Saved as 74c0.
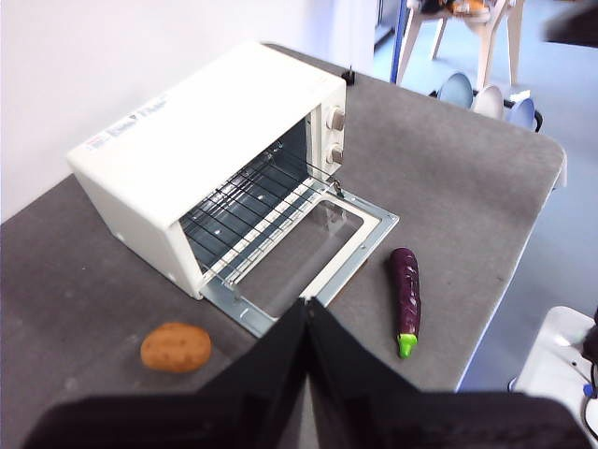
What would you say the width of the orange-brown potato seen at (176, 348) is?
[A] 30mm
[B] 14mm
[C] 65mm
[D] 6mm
[C] 65mm
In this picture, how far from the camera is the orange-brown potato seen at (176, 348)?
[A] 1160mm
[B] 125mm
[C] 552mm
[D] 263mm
[C] 552mm
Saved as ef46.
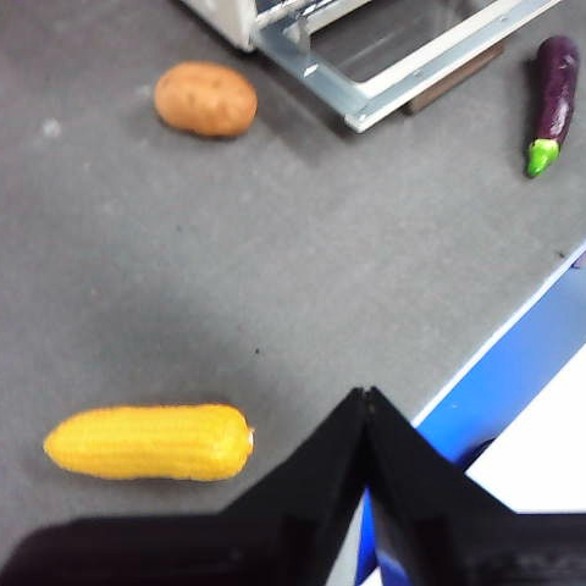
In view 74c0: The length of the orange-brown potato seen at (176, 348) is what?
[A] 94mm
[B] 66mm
[A] 94mm
